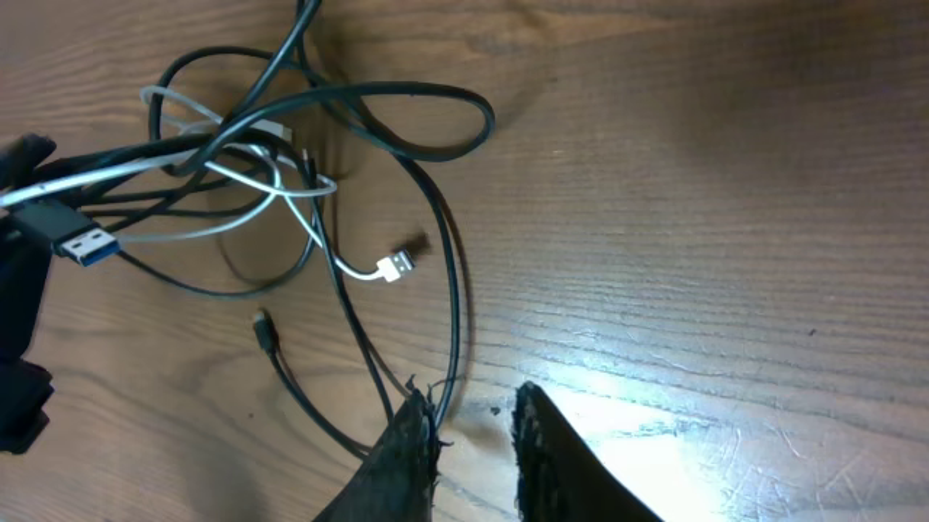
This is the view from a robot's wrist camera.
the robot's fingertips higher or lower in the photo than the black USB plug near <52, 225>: Lower
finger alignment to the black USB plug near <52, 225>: Left by 6.0 inches and up by 0.4 inches
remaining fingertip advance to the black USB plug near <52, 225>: 3.5 inches
